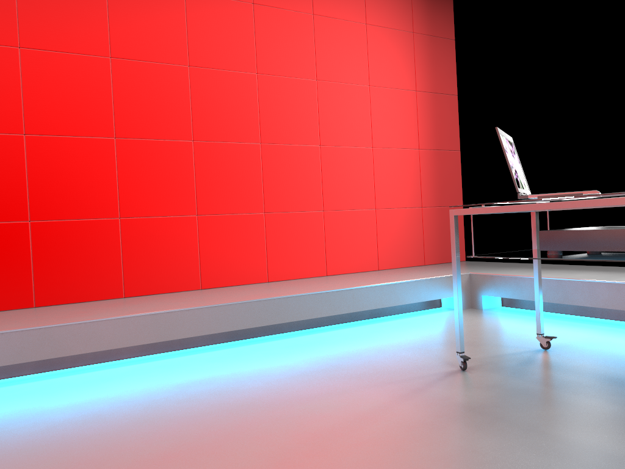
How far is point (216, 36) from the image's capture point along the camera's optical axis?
3725 millimetres

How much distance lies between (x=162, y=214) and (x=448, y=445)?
2.52m

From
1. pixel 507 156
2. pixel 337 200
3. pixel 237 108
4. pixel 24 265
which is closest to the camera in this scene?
pixel 507 156

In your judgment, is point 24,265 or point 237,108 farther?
point 237,108

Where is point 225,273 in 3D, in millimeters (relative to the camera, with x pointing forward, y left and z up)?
(3733, 600, -272)

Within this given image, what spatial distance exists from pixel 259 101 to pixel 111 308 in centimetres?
180

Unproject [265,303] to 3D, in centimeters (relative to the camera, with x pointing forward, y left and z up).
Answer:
(300, 26, -38)

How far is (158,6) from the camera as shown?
352 cm

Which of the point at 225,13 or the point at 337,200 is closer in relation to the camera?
the point at 225,13

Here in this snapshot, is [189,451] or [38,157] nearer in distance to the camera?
[189,451]

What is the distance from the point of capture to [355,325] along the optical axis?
3.42 metres

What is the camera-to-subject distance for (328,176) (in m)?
4.18

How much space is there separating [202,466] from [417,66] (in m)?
3.99

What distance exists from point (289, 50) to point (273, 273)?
1.65 meters

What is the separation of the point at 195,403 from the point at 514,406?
1134 millimetres

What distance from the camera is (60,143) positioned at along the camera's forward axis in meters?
3.21

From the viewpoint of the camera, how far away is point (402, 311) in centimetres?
376

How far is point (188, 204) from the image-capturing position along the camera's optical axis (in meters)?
3.61

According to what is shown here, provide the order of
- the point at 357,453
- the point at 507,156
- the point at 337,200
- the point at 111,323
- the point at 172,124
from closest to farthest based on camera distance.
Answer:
the point at 357,453, the point at 507,156, the point at 111,323, the point at 172,124, the point at 337,200

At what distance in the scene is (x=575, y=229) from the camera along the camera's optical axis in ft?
6.74

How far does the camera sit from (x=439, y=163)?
477 cm

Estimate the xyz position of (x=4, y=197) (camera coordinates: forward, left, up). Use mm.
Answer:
(3062, 1742, 209)

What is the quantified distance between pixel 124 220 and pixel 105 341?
1031 mm
